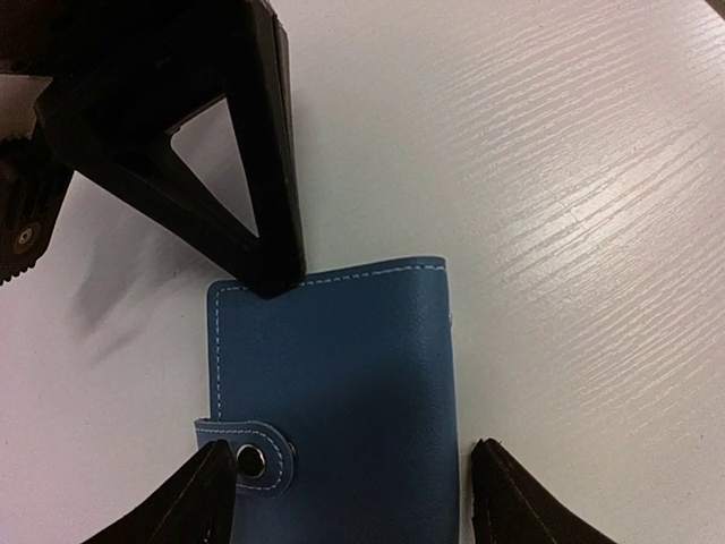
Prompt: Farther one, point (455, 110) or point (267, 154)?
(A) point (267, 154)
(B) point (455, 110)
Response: (B)

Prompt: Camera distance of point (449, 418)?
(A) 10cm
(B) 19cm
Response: (A)

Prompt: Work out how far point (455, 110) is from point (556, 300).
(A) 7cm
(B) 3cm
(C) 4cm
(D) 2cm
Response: (A)

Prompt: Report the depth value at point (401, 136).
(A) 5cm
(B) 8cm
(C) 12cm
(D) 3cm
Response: (C)

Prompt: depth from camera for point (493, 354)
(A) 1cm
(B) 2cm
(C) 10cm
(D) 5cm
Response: (C)

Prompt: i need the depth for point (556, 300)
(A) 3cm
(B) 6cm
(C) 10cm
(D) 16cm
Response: (C)

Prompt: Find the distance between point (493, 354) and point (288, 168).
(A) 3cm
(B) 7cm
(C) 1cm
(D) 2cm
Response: (B)

